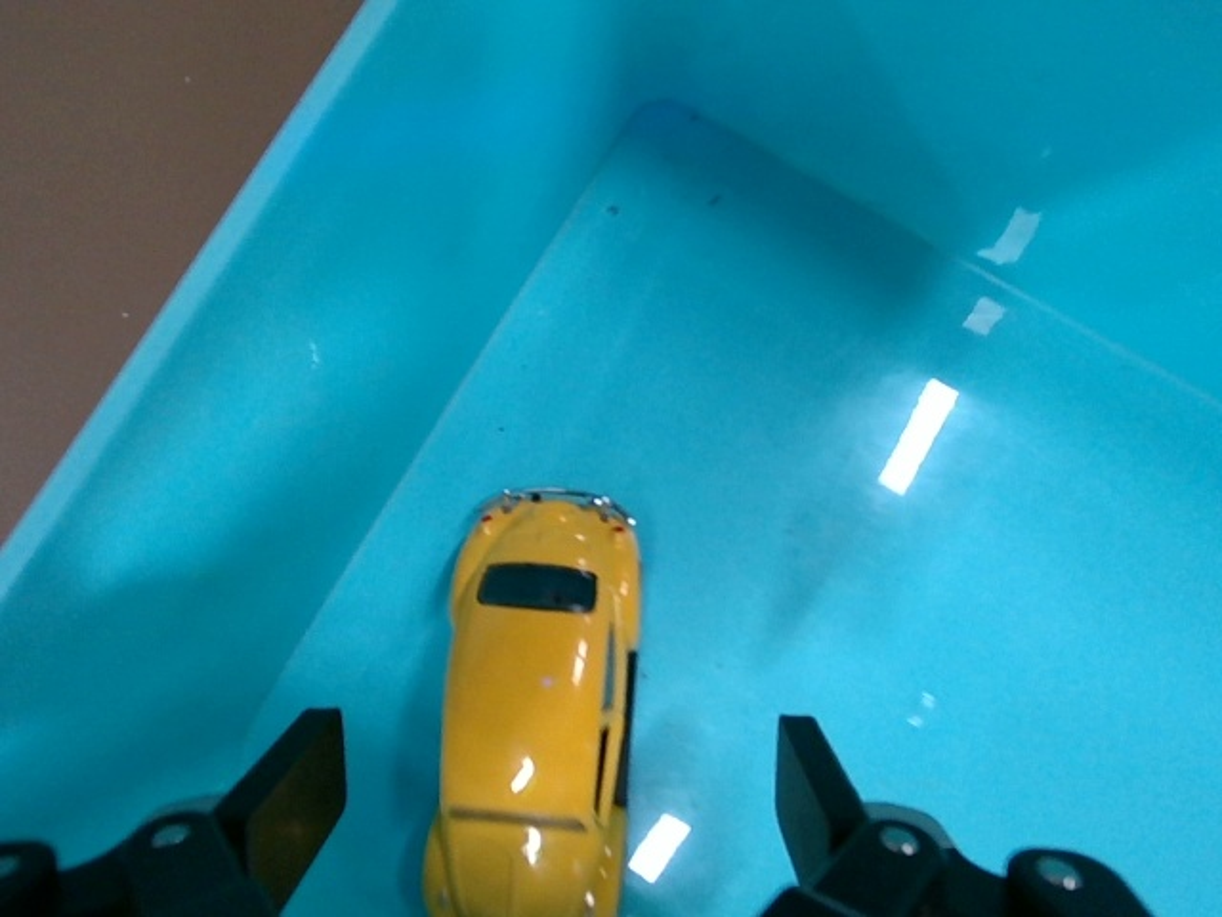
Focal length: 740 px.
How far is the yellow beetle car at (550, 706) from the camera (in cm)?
16.7
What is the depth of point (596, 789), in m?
0.162
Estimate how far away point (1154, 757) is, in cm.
18.8
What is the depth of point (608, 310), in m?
0.207
